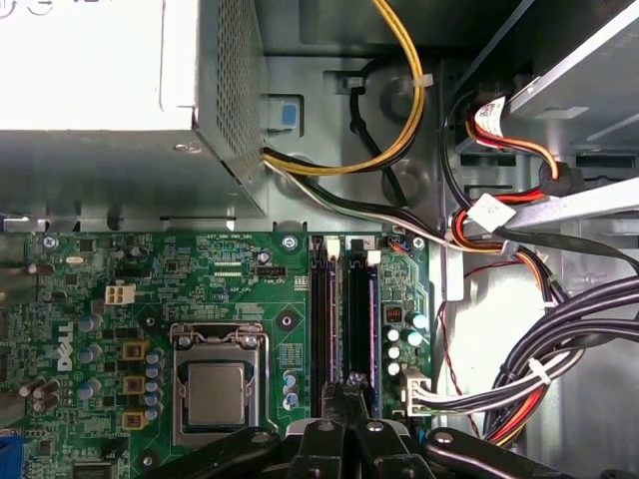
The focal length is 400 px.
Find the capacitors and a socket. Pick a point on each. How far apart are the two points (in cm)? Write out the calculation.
Capacitors: pixel (415, 338), depth ≈ 21.4 cm
Socket: pixel (217, 390), depth ≈ 21.1 cm
Difference across the image ≈ 11.0 cm
Depth difference = 21.4 - 21.1 = 0.3 cm
Straight-line distance = sqrt(difference across the image^2 + depth difference^2) = sqrt(11.0^2 + 0.3^2) = 11.0 cm
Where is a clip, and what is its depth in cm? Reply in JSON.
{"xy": [371, 256], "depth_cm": 20.3}
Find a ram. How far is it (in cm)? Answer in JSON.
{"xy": [372, 319], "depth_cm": 20.4}
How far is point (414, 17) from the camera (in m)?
0.20
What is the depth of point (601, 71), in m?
0.13
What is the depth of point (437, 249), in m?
0.23
